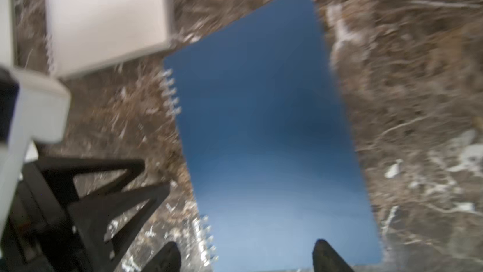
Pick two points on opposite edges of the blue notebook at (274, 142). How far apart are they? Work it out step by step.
Real size ≈ 15.7 cm
Edges: (187, 166), (348, 122)
Size in the image = √((348 - 187)² + (166 - 122)²) = 167 px
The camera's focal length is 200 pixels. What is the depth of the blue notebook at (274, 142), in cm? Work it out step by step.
Distance from the camera = focal length × real size / size in the image = 200 × 15.7 / 167 = 18.8 cm
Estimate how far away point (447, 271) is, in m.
0.142
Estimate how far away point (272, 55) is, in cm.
17.5
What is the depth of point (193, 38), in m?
0.201
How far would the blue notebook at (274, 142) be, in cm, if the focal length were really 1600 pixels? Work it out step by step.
Distance from the camera = focal length × real size / size in the image = 1600 × 15.7 / 167 = 150.4 cm
